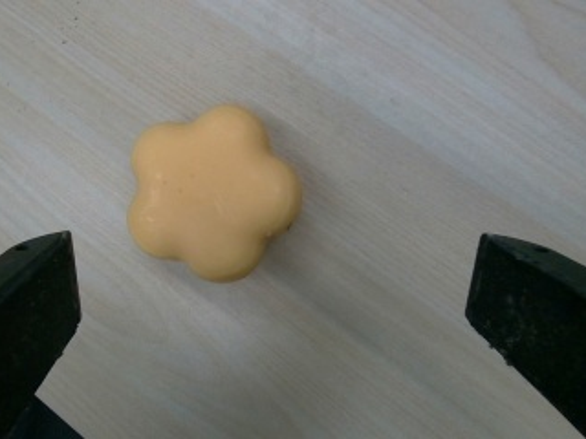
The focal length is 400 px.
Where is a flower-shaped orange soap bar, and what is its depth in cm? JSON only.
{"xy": [213, 191], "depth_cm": 13.6}
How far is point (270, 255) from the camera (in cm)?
16.9
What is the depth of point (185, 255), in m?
0.140
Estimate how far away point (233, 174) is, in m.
0.136
